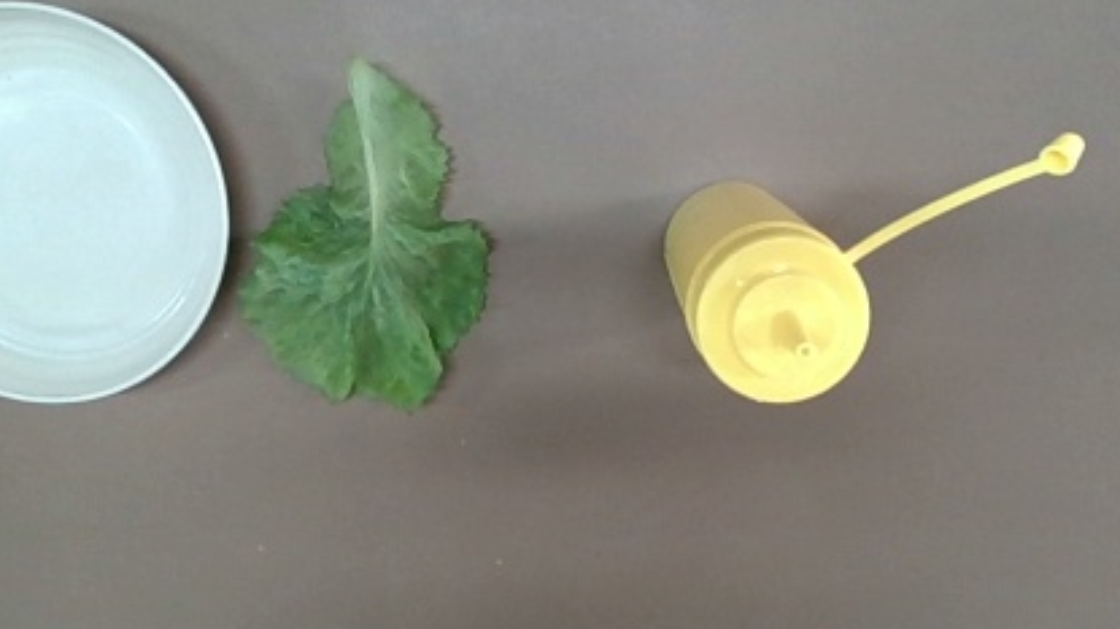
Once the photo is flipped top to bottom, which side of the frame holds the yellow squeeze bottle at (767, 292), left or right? Right.
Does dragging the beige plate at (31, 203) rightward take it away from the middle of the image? No.
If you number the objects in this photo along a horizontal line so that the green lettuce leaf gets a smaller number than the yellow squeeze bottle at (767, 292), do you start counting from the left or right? Left.
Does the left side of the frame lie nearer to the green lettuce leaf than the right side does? Yes.
